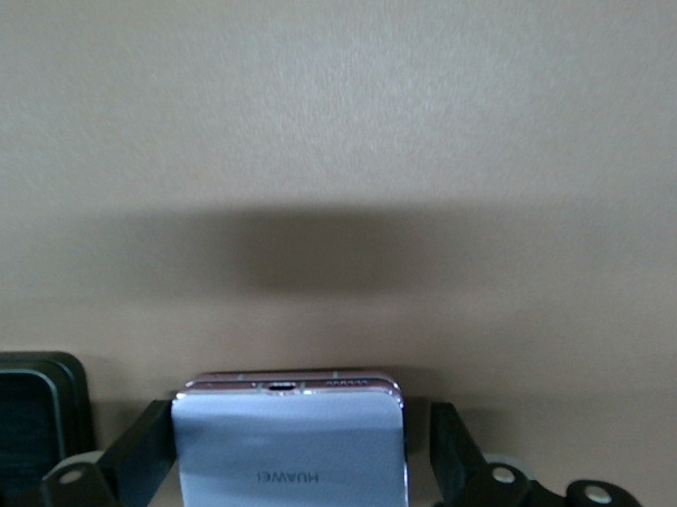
from the fingertips, is the small black phone @ (15, 413) under 5 centimeters away
no
